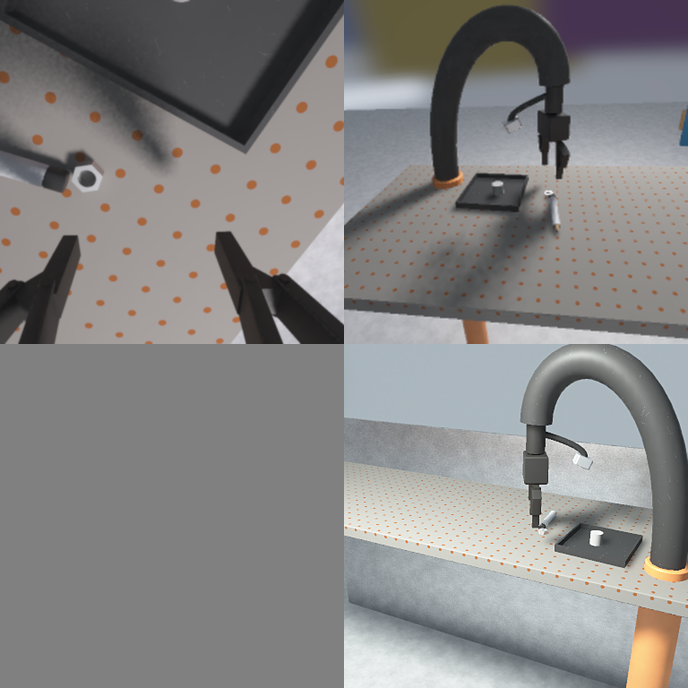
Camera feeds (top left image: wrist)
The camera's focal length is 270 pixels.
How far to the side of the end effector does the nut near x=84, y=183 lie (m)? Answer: left by 0.045 metres
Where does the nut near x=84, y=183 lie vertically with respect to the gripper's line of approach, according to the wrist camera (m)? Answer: up by 0.019 metres
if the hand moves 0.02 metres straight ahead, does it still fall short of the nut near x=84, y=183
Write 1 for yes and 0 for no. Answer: 1
